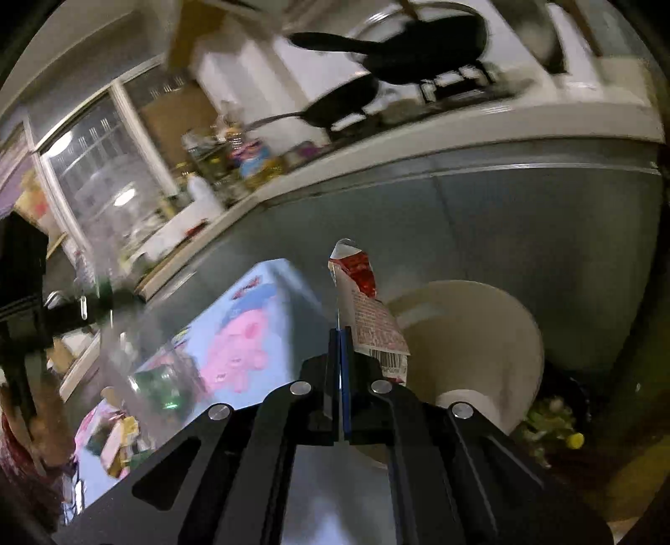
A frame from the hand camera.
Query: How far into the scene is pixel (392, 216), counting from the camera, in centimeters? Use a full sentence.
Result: Relative to the camera, pixel (392, 216) sits at a depth of 51cm.
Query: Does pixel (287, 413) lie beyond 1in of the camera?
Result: yes
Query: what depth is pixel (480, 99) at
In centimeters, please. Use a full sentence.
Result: Pixel (480, 99) has a depth from the camera of 28cm.
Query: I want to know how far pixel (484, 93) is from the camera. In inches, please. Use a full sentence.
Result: The distance from the camera to pixel (484, 93) is 13in.
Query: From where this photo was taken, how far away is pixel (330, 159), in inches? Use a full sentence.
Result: The depth of pixel (330, 159) is 20in.
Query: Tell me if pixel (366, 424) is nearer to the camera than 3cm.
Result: no
